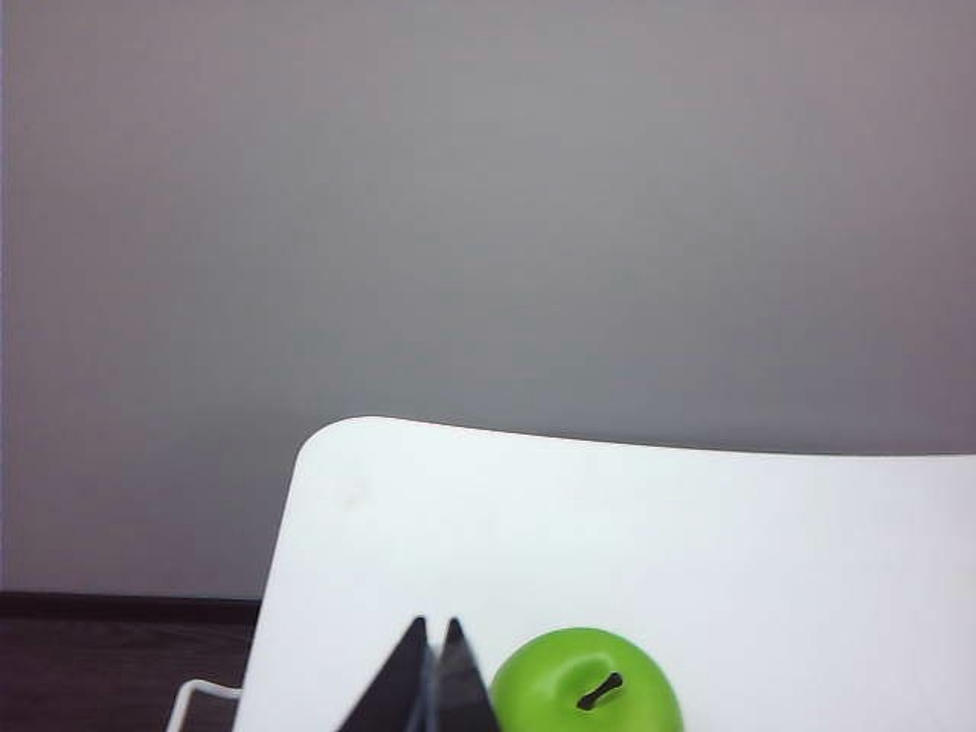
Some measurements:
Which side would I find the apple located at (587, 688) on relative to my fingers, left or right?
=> It's right for the apple located at (587, 688).
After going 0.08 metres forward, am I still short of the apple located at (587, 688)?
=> yes
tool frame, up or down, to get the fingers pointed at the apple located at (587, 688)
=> Go down.
